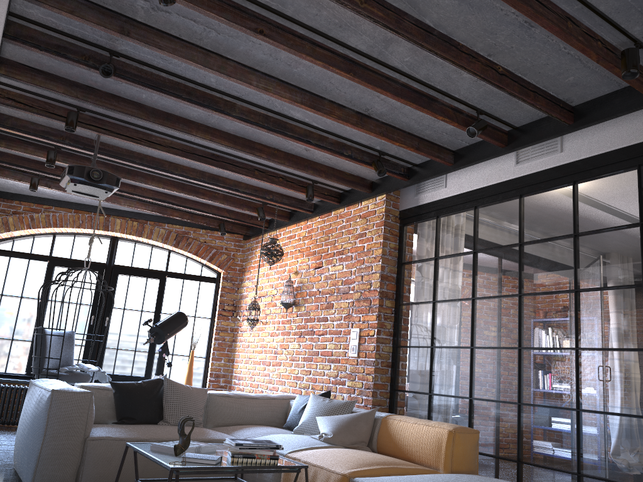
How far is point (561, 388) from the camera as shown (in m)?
3.57

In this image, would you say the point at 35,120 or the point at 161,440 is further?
the point at 35,120

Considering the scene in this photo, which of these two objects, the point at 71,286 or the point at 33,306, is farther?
the point at 33,306

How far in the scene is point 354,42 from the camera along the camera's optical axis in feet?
10.4

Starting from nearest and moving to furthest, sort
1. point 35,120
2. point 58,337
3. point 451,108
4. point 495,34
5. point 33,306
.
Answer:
point 495,34, point 451,108, point 35,120, point 58,337, point 33,306

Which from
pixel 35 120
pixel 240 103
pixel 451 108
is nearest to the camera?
pixel 451 108

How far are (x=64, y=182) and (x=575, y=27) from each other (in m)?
3.80

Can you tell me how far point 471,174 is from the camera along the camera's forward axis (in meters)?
4.56

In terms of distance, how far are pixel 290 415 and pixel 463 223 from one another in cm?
219

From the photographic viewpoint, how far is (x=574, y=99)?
3.54m

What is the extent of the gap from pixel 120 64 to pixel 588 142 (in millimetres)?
3116

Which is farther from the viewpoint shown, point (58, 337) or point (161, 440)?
point (58, 337)

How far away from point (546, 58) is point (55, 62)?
3.07 meters

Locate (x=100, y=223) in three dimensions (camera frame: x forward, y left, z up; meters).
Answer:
(7.08, 2.80, 0.27)

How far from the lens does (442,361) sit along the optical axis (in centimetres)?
446

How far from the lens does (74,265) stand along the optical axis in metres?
7.16

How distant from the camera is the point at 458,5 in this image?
2771 millimetres

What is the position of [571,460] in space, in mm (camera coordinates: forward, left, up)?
(3421, -1537, -1330)

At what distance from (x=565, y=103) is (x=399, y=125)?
114cm

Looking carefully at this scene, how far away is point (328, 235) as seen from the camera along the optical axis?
5.87 meters

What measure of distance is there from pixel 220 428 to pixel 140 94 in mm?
2738

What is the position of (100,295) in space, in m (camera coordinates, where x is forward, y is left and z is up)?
(7.19, 2.86, -0.66)

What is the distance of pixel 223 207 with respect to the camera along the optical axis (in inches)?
262
